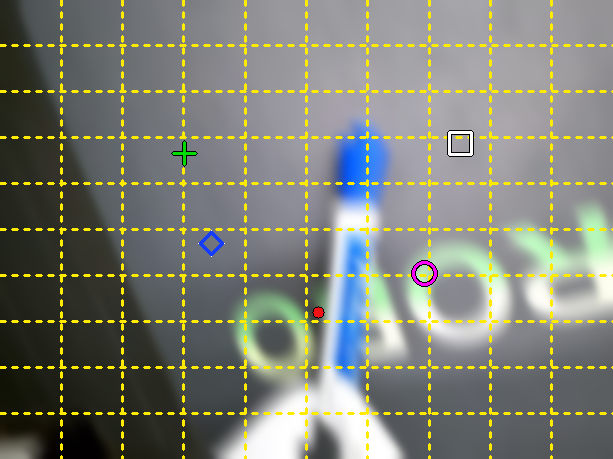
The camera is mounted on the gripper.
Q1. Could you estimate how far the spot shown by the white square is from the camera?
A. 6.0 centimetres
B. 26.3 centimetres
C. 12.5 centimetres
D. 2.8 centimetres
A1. C

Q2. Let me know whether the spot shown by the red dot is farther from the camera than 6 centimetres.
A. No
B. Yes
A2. B

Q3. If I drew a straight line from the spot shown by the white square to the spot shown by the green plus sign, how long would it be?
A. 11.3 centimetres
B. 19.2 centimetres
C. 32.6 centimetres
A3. A

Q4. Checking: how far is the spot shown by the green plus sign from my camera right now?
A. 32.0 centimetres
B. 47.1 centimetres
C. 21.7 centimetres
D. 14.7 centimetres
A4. D

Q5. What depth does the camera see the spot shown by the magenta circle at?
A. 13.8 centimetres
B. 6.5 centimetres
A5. A

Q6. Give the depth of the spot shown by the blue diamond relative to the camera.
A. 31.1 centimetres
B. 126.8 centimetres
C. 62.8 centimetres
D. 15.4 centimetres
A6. D

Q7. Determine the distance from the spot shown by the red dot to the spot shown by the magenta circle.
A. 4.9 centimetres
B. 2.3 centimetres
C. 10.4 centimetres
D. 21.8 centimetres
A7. A

